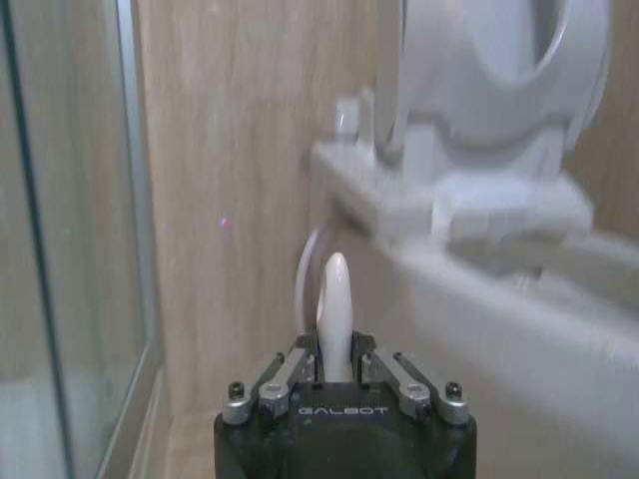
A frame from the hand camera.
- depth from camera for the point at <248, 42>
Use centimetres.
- The point at <248, 42> sits about 68.0 cm away.
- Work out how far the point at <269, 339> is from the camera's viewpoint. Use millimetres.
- Roughly 754 mm from the viewpoint.
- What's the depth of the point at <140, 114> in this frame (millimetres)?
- Estimated at 623 mm.
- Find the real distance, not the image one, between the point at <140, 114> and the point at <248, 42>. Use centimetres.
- roughly 24.1 cm
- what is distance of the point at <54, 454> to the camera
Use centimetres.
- Close to 39.4 cm.
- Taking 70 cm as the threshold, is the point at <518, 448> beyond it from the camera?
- no
